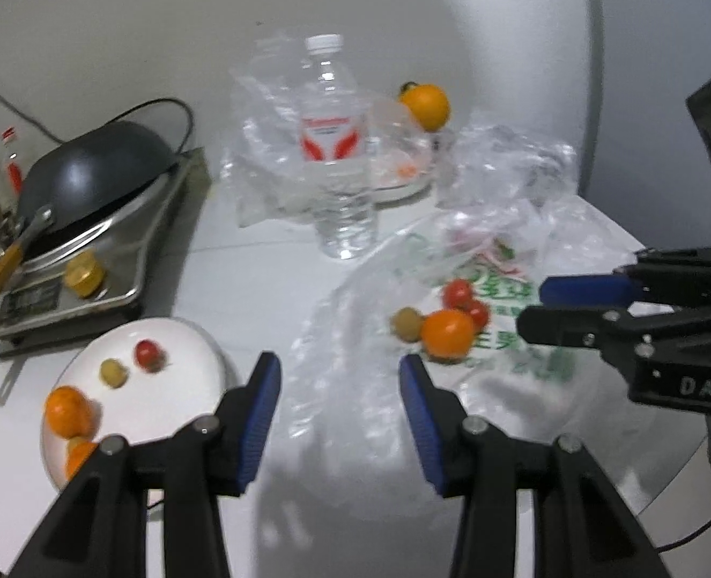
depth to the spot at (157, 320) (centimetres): 24.6
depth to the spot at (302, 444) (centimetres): 19.2
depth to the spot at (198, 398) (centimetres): 21.4
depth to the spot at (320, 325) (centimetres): 25.6
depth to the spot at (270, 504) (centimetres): 16.2
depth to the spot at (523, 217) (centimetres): 26.8
